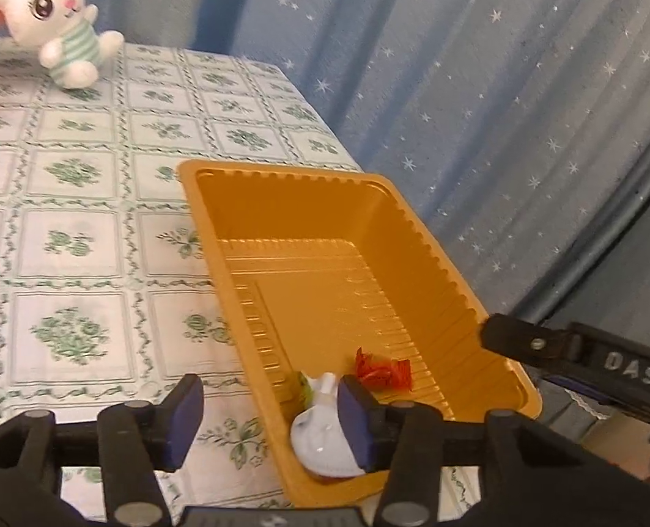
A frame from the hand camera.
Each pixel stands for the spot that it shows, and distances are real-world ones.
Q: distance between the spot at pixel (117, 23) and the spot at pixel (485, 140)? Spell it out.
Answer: Eight hundred twenty-one millimetres
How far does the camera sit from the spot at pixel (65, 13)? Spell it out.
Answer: Three hundred ninety-seven millimetres
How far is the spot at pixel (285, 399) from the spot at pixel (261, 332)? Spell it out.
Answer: Fifty-seven millimetres
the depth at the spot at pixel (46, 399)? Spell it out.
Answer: Two hundred twenty-seven millimetres
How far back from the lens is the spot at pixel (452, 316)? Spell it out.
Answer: Three hundred sixty-eight millimetres
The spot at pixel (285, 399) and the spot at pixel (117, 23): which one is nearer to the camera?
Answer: The spot at pixel (285, 399)
